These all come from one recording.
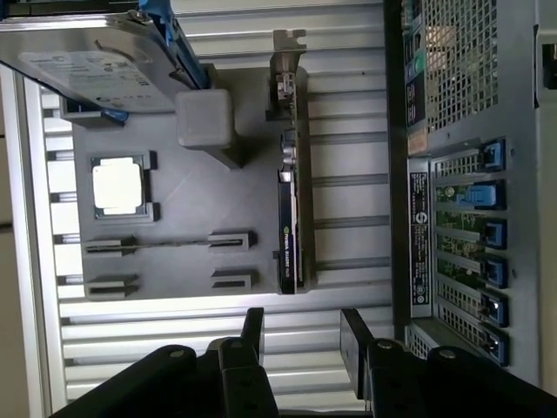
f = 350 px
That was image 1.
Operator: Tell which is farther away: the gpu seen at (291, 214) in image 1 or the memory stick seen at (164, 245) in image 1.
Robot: memory stick
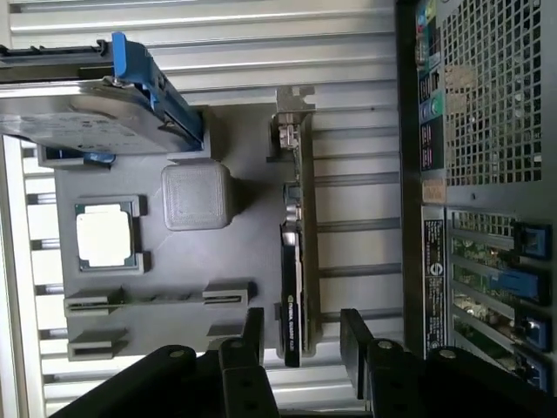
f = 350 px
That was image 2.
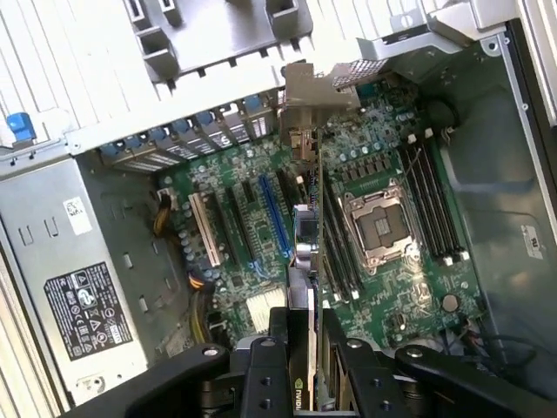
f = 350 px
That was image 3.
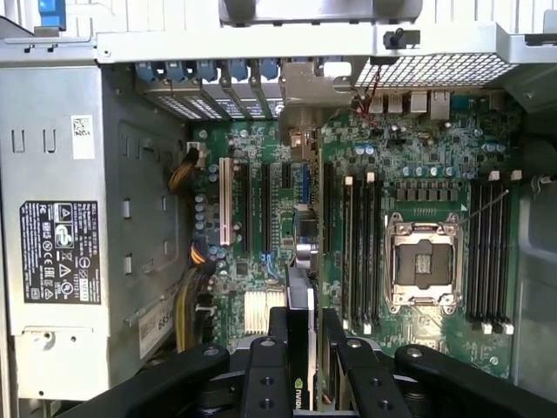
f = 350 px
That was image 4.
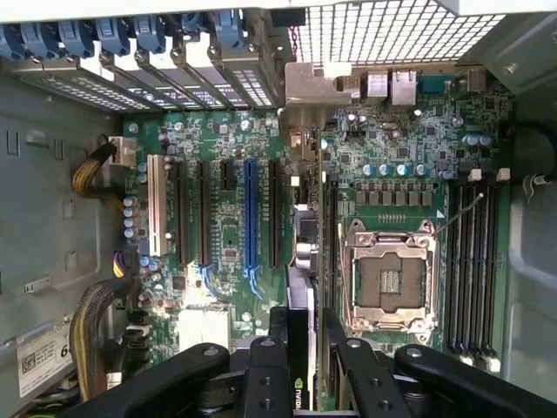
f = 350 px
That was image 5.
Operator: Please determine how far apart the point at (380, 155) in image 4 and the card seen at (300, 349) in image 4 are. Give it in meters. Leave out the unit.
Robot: 0.235
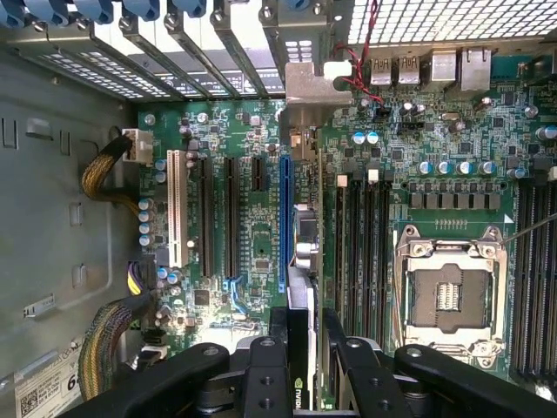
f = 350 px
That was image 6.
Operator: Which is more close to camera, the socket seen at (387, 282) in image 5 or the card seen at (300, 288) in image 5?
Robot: card
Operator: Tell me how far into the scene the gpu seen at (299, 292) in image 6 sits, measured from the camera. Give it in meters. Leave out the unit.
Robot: 0.164
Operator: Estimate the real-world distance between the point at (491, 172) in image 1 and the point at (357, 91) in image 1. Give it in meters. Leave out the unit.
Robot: 0.169
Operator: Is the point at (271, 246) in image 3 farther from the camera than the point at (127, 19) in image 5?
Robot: yes
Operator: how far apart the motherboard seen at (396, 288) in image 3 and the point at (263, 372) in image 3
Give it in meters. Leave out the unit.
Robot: 0.347
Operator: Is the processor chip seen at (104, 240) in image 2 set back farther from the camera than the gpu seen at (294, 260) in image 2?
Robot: yes
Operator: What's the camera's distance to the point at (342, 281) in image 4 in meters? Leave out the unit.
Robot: 0.347
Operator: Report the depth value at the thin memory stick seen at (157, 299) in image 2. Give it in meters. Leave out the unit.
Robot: 0.285
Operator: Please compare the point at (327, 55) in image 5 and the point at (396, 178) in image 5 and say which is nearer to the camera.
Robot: point at (327, 55) in image 5
